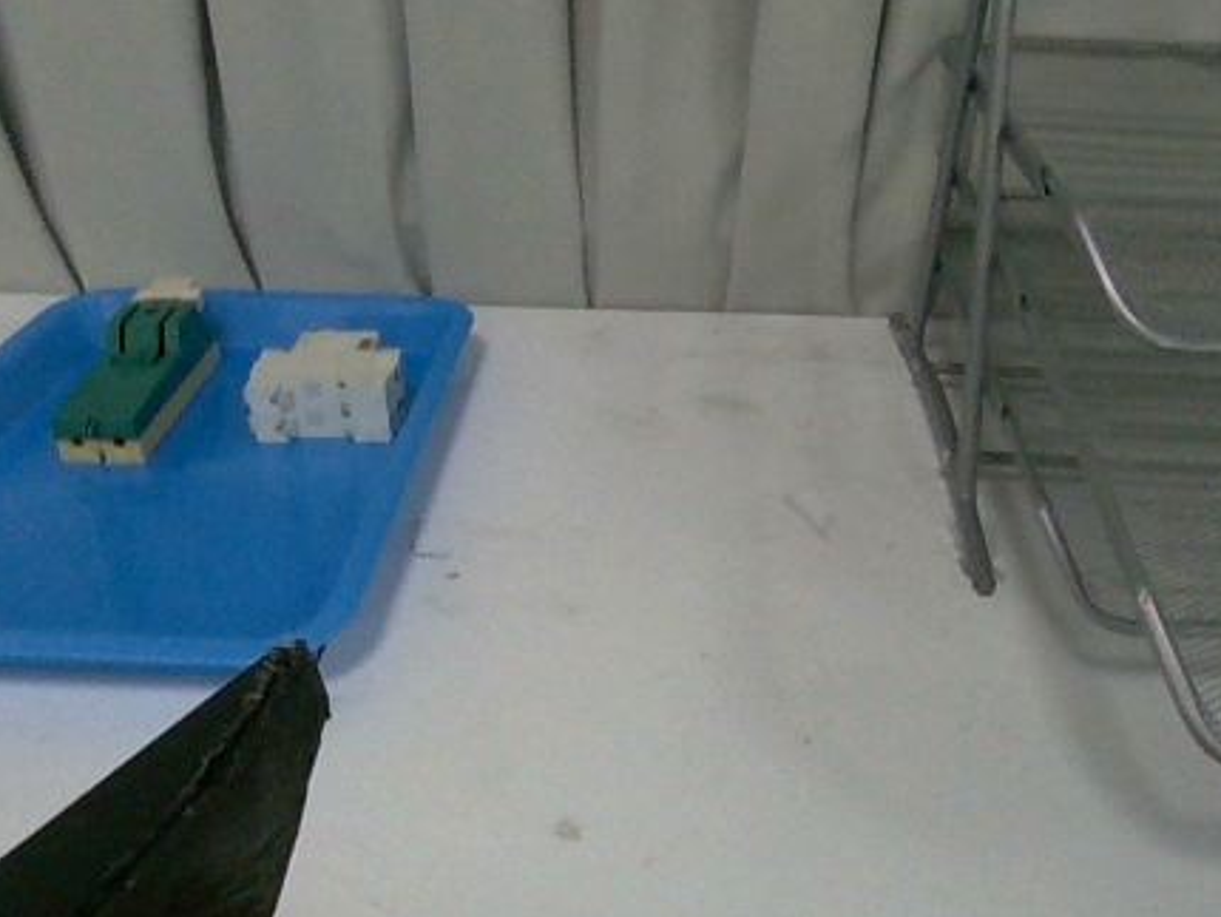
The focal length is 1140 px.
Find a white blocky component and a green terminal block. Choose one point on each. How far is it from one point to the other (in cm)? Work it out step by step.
White blocky component: at (325, 390), depth ~ 58.8 cm
Green terminal block: at (137, 376), depth ~ 60.9 cm
Gap in the image plane ~ 10.8 cm
Depth gap = 60.9 - 58.8 = 2.1 cm
Distance = sqrt(gap in the image plane**2 + depth gap**2) = sqrt(10.8**2 + 2.1**2) = 11.0 cm
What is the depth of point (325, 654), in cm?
47.3
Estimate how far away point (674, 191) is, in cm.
70.0
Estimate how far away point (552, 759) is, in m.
0.43
